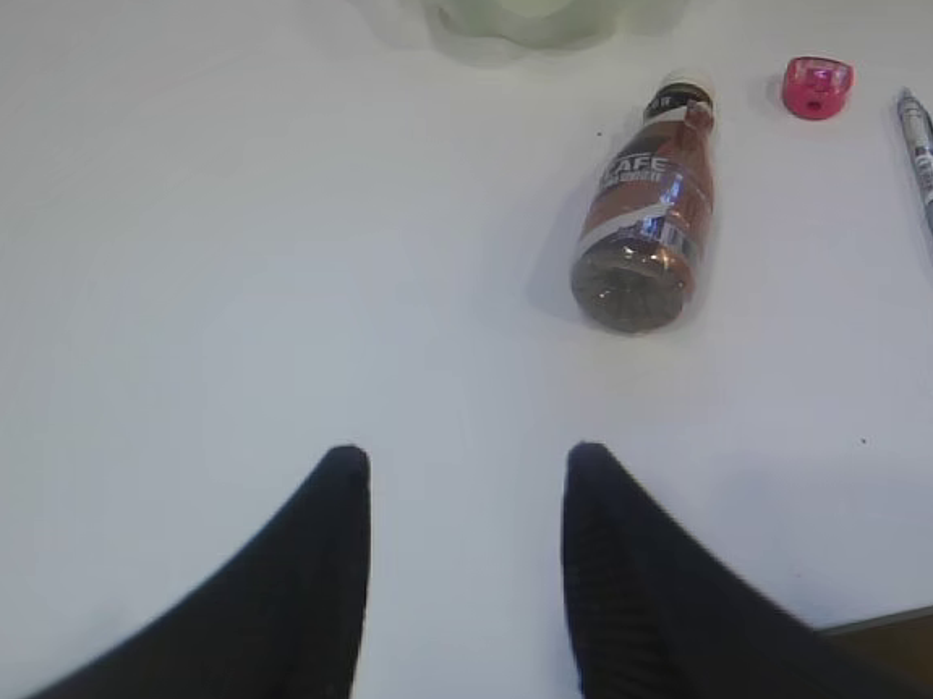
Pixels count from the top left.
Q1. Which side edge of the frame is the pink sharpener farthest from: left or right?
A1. Left

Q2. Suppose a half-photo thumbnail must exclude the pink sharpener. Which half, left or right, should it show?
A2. Left

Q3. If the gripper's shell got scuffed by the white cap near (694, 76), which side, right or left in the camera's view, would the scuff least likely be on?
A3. Left

